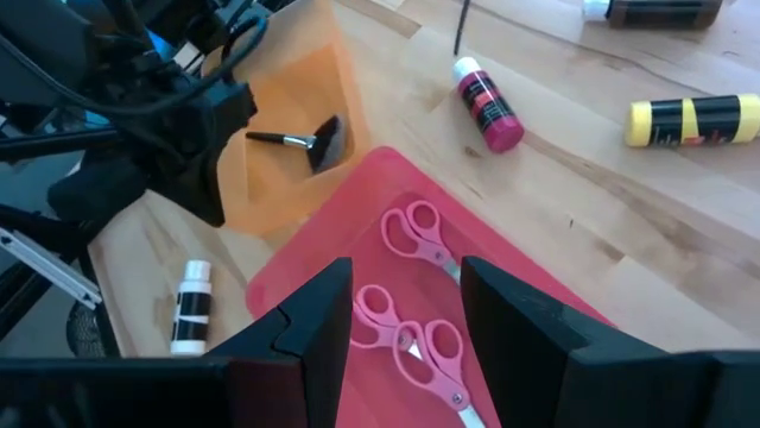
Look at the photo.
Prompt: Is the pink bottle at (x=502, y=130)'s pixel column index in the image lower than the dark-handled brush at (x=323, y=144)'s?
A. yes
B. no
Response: B. no

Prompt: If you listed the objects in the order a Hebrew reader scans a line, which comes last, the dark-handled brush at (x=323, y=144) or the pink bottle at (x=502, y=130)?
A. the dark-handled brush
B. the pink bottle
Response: A. the dark-handled brush

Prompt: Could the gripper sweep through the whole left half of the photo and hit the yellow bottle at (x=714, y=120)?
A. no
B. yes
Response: A. no

